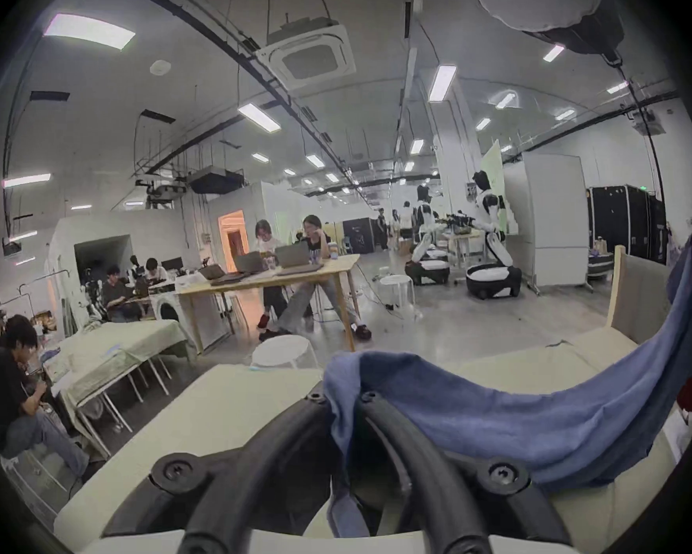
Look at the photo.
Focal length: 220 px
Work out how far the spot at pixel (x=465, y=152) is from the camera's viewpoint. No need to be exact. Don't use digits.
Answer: fifteen feet
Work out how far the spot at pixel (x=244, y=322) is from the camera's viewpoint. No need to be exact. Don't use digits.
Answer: ten feet
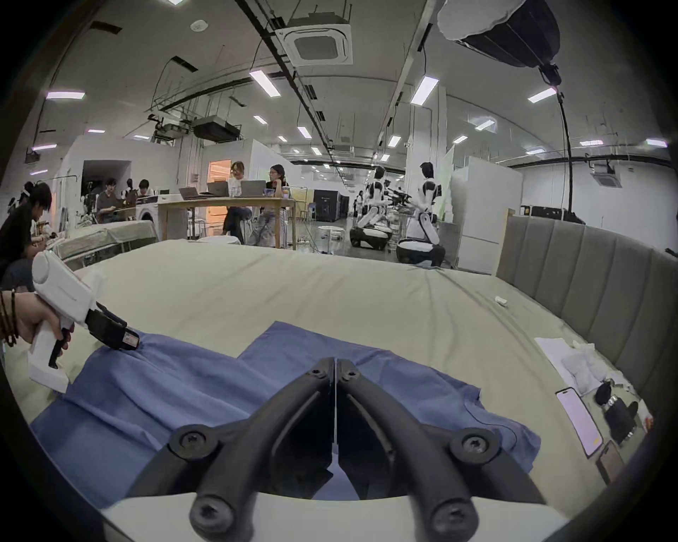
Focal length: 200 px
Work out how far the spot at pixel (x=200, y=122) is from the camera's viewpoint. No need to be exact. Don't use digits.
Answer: thirteen feet
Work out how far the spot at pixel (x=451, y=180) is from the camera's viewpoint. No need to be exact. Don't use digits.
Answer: ten feet
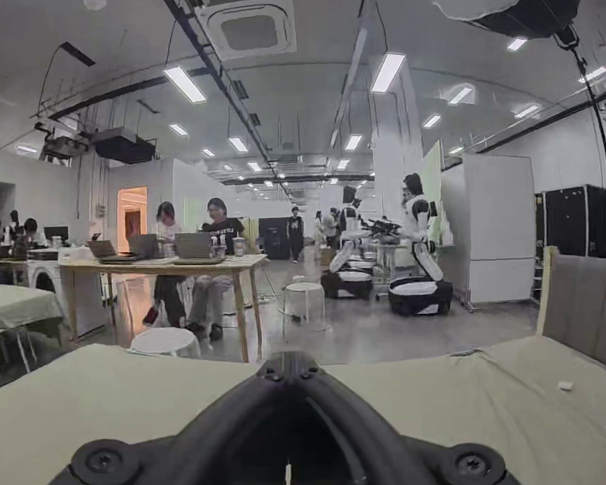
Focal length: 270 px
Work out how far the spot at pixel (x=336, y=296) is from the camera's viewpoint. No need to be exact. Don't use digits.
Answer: twelve feet
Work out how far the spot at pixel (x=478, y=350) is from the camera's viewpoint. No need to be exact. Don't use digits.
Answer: three feet
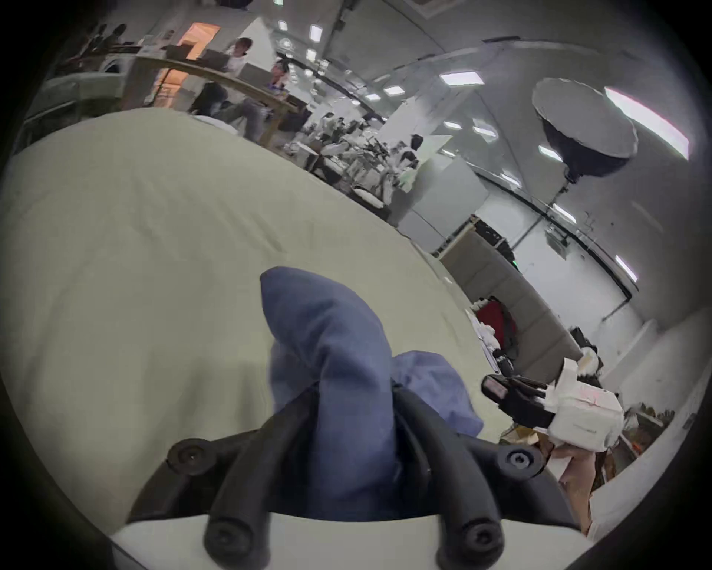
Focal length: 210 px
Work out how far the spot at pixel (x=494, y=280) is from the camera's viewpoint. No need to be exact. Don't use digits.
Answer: four feet
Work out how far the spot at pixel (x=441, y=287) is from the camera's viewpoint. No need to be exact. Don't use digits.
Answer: three feet
